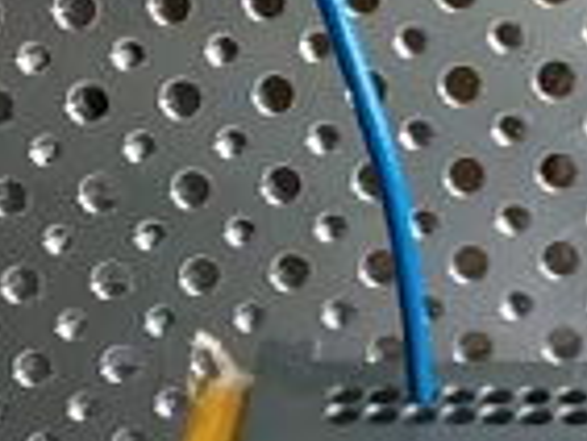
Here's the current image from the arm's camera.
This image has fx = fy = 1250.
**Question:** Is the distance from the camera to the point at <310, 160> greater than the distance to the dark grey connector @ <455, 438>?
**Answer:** yes

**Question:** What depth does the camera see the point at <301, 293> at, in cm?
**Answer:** 28.1

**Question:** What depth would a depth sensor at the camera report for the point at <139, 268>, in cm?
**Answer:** 28.5

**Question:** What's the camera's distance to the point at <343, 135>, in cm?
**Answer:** 27.1

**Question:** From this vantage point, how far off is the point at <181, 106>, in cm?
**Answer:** 28.0

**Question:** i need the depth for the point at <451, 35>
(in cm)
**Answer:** 26.3

